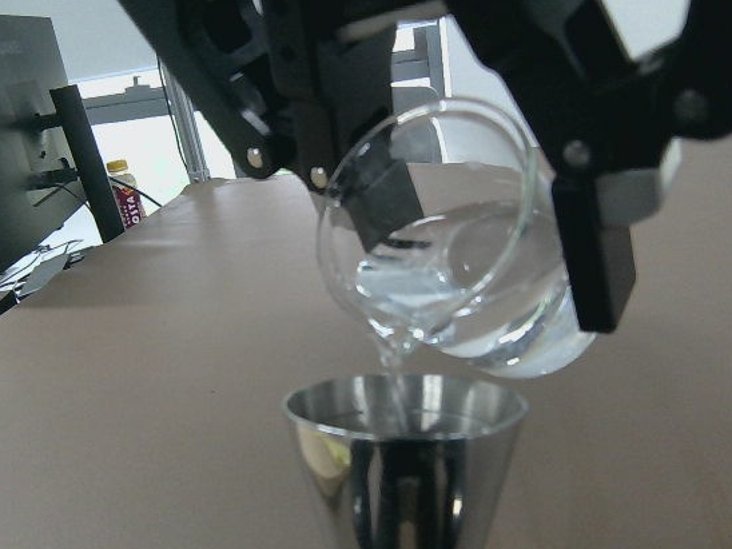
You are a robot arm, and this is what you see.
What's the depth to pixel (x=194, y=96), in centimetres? Approx. 16.0 cm
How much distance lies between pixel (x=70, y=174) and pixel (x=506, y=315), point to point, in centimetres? Approx. 103.2 cm
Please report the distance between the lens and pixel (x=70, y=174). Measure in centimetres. Approx. 100.9 cm
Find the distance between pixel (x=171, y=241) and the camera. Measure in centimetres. Approx. 92.1 cm
